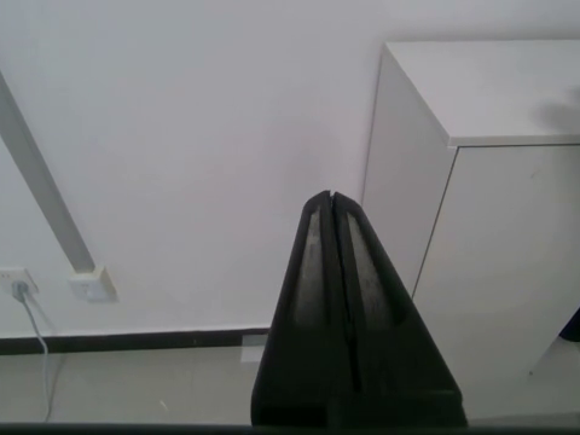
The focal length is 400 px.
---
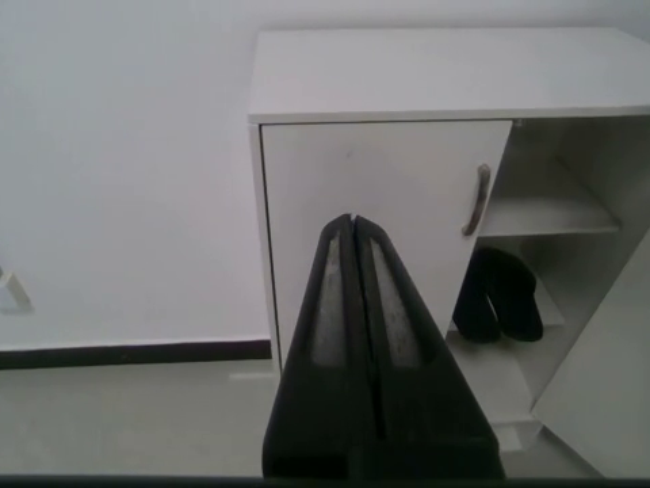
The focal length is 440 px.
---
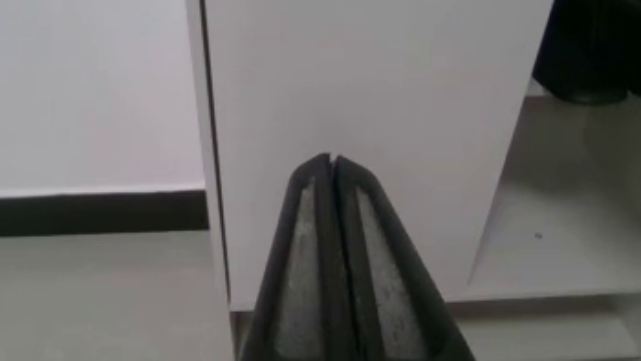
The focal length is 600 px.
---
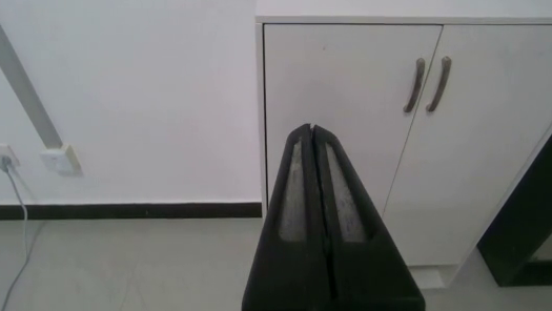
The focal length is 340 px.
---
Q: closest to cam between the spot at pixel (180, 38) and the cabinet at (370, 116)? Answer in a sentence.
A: The cabinet at (370, 116) is closer to the camera.
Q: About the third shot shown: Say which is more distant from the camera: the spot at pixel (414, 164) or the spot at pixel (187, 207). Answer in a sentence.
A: The spot at pixel (187, 207) is the farther one.
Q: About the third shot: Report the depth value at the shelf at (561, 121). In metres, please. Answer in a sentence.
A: I'd estimate 0.822 meters.
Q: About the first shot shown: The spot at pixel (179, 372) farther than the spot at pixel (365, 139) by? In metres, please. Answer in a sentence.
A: The gap is 0.316 meters.
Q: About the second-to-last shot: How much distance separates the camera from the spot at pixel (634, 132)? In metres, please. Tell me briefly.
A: Close to 0.717 meters.
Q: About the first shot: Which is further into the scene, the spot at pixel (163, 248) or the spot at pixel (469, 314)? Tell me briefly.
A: The spot at pixel (163, 248), I'd say.
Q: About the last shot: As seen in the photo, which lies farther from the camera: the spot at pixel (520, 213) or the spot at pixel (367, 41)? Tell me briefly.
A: the spot at pixel (520, 213)
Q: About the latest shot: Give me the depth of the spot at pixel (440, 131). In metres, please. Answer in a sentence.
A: I'd say 0.558 meters.
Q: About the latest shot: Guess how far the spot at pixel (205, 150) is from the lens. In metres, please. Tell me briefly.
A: Close to 0.918 meters.
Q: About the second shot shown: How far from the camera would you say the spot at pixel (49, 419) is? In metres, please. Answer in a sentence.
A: The camera is 0.927 meters from the spot at pixel (49, 419).
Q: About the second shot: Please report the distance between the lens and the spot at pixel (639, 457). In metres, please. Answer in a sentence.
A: I'd estimate 0.673 meters.
